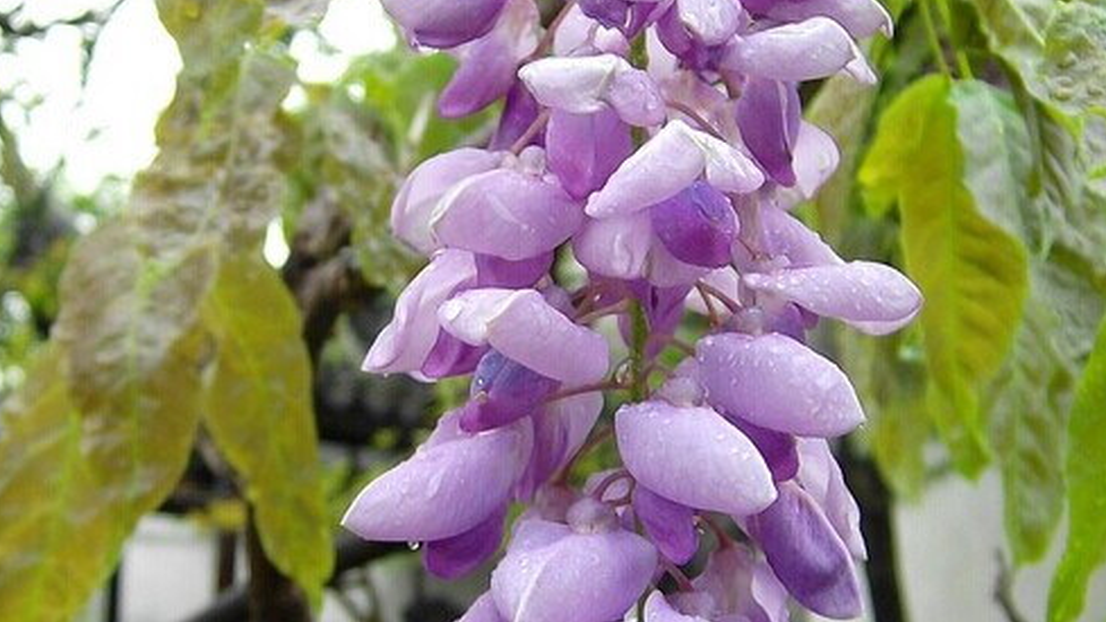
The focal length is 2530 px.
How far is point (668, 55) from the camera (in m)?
0.301
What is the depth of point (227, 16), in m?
0.327
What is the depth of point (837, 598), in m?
0.299
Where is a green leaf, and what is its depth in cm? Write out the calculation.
Position in the image: (953, 245)
Opposite edges: (930, 78), (980, 467)
Size in the image = √((980 − 930)² + (467 − 78)²) = 392 px
Real size ≈ 5.4 cm
Depth = focal length × real size / size in the image = 2530 × 5.4 / 392 = 34.9 cm
